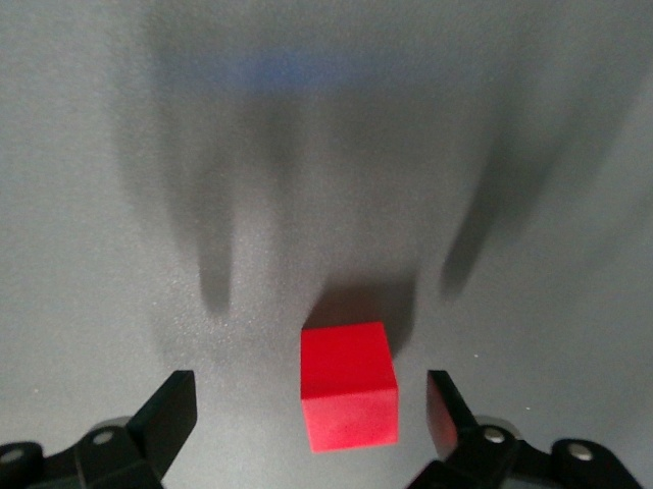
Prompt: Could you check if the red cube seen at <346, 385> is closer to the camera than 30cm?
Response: Yes

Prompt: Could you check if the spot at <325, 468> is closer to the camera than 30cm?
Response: Yes

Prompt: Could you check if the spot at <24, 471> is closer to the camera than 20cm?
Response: Yes

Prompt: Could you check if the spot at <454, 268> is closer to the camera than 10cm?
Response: No

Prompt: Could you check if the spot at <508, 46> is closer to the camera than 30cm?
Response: Yes

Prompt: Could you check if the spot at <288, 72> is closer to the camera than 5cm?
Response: No

